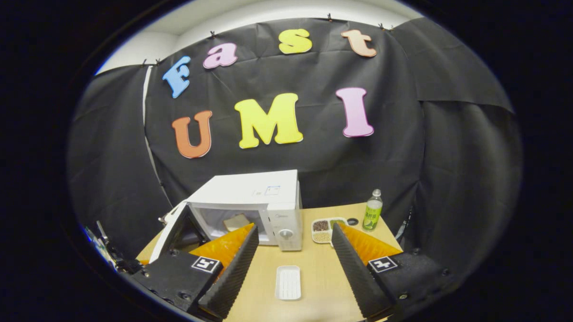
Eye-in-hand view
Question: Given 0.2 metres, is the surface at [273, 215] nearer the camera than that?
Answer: nope

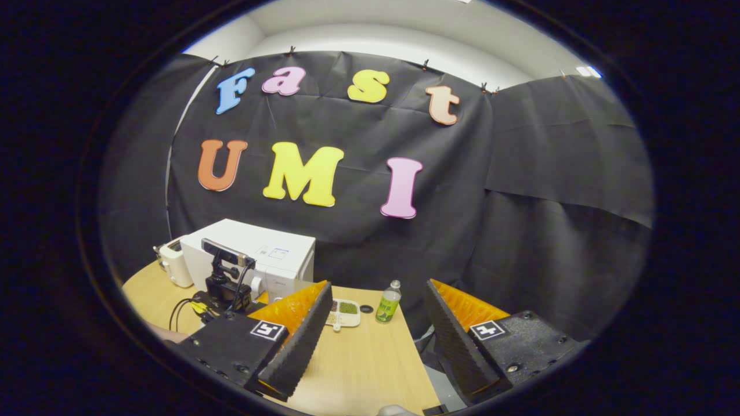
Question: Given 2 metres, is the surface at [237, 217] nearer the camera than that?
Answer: yep

